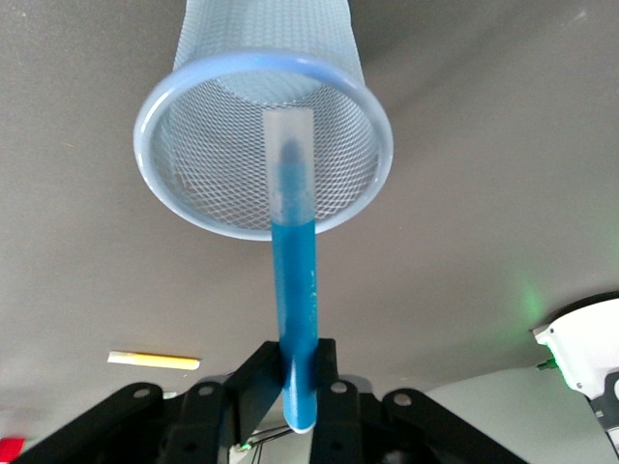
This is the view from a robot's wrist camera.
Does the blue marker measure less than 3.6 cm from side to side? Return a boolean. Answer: True
